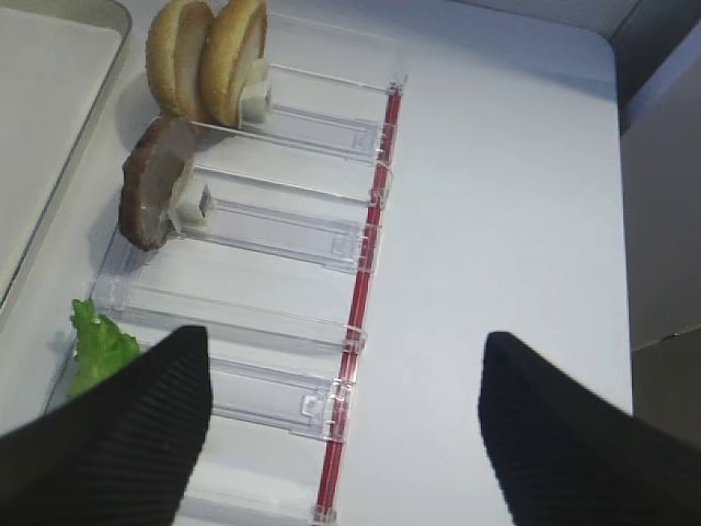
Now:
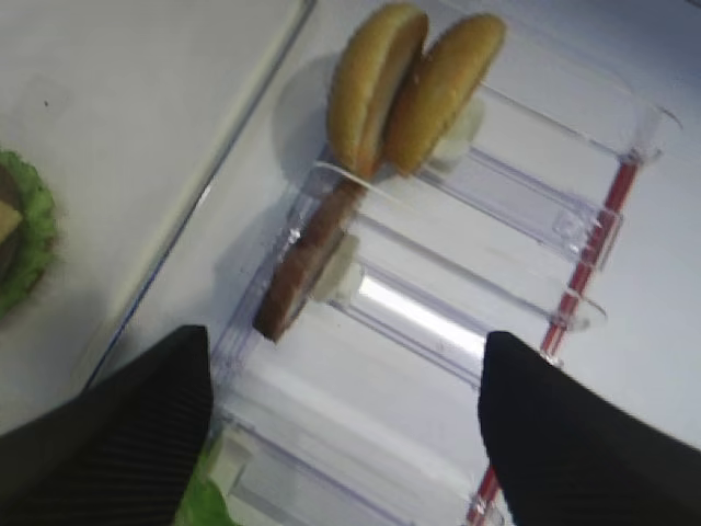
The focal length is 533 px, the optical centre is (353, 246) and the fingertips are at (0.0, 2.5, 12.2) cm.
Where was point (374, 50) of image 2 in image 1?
[169, 19]
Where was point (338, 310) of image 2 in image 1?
[202, 240]
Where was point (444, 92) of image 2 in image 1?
[227, 38]
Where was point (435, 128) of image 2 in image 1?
[228, 64]
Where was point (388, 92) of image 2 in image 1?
[192, 57]
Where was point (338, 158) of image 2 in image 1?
[164, 105]
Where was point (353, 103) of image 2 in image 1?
[162, 58]
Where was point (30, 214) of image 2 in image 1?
out of view
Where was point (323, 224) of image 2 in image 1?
[155, 130]
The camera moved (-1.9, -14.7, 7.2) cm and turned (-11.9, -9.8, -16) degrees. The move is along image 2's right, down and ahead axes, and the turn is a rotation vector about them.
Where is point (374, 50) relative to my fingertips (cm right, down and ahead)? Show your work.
In image 1: (169, 19)
Lens distortion: small
Without the rotation = (169, 19) rotated by (11.9, 9.8, 16) degrees = (340, -149)
Disparity in y = -149 - 50 = -199 px
Pixels from centre = -149 - 246 = -395 px
Depth = (focal length * move down - pixels from centre * move ahead) / disparity = (533 * (-14.7) - (-395) * 7.2) / (-199) = (-7835.1 - (-2844)) / (-199) = -4991.1 / (-199) = 25.1 cm
Right of the camera = (x - centre x) * depth / focal length = (374 - 353) * 25.1 / 533 = 1.0 cm
Down from the camera = (y - centre y) * depth / focal length = (50 - 246) * 25.1 / 533 = -9.2 cm
Offset = (right, down, depth) - fingertips = (1.0, -9.2, 25.1) - (0.0, 2.5, 12.2) = (1.0, -11.7, 12.9) cm
Between the fingers? no
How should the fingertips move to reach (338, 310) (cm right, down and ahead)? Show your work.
In image 1: (202, 240)
Lens distortion: small
Without the rotation = (202, 240) rotated by (11.9, 9.8, 16) degrees = (316, 101)
Disparity in y = 101 - 310 = -209 px
Pixels from centre = 101 - 246 = -145 px
Depth = (focal length * move down - pixels from centre * move ahead) / disparity = (533 * (-14.7) - (-145) * 7.2) / (-209) = (-7835.1 - (-1044)) / (-209) = -6791.1 / (-209) = 32.5 cm
Right of the camera = (x - centre x) * depth / focal length = (338 - 353) * 32.5 / 533 = -0.9 cm
Down from the camera = (y - centre y) * depth / focal length = (310 - 246) * 32.5 / 533 = 3.9 cm
Offset = (right, down, depth) - fingertips = (-0.9, 3.9, 32.5) - (0.0, 2.5, 12.2) = (-0.9, 1.4, 20.3) cm
Between the fingers? no
